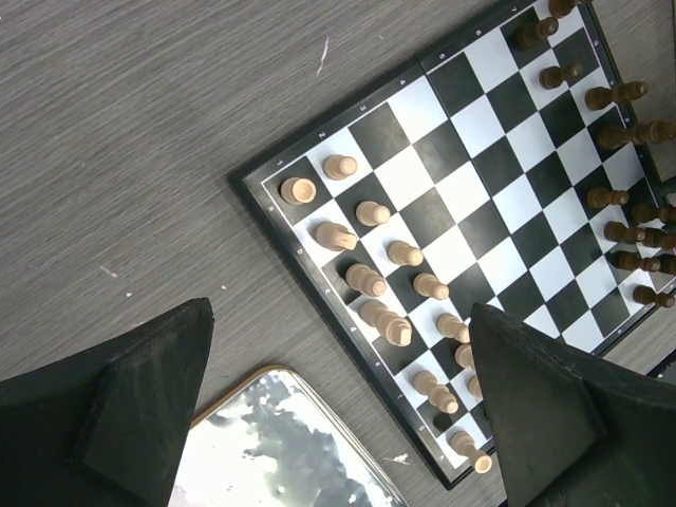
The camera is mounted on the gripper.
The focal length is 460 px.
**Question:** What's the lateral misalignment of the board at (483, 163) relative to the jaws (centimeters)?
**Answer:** right by 9.8

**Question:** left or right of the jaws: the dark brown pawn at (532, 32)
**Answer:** right

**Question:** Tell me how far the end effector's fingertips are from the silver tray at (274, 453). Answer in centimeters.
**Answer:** 20.7

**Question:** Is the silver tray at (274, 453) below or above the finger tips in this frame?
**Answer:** below

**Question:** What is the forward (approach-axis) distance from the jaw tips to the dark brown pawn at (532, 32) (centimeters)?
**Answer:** 22.3

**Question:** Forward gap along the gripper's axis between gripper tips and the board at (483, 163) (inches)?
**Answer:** 6.7

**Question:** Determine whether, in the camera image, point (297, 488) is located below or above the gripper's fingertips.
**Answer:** below

